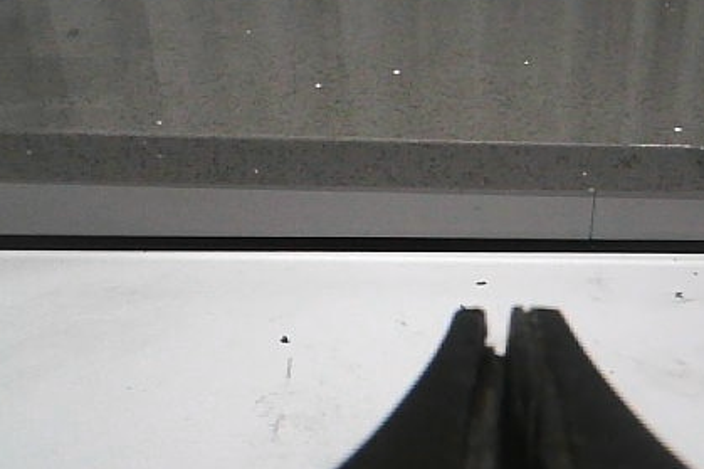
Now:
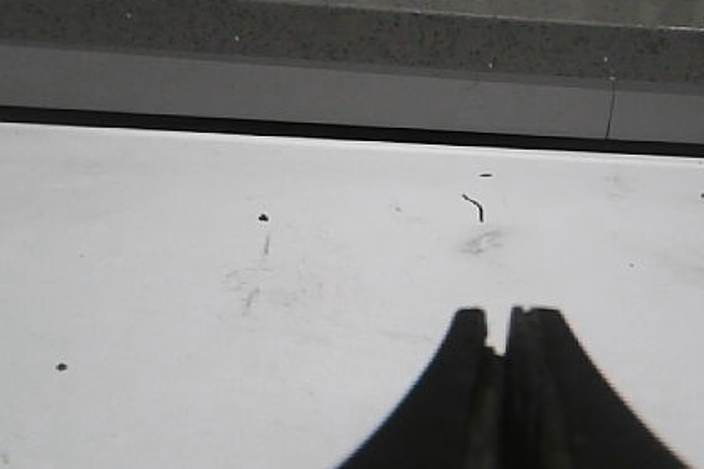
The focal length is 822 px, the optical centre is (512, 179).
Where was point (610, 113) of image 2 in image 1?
[592, 217]
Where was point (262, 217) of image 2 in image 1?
[284, 339]
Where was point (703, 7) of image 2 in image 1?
[674, 117]
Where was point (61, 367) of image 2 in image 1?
out of view
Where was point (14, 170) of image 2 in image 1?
[63, 302]
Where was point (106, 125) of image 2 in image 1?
[140, 248]
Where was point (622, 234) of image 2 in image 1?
[603, 340]
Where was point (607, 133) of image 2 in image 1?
[589, 234]
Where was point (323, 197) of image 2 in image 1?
[336, 315]
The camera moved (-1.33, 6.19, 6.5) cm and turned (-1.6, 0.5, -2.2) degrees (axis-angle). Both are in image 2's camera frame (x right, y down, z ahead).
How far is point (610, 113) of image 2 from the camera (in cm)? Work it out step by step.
Same point in image 1: (592, 217)
Lens distortion: small
Corrected for the turn = (592, 217) rotated by (1.6, -0.5, 2.2) degrees = (584, 197)
Disparity in y = 197 - 113 = 84 px
Pixels from centre = 197 - 179 = 18 px
Depth = (focal length * move down - pixels from centre * move ahead) / disparity = (822 * 6.19 - 18 * 6.5) / 84 = (5088.18 - 117) / 84 = 4971.18 / 84 = 59.2 cm
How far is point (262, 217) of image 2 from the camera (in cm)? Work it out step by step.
Same point in image 1: (284, 339)
Lens distortion: small
Corrected for the turn = (284, 339) rotated by (1.6, -0.5, 2.2) degrees = (272, 307)
Disparity in y = 307 - 217 = 90 px
Pixels from centre = 307 - 179 = 128 px
Depth = (focal length * move down - pixels from centre * move ahead) / disparity = (822 * 6.19 - 128 * 6.5) / 90 = (5088.18 - 832) / 90 = 4256.18 / 90 = 47.3 cm
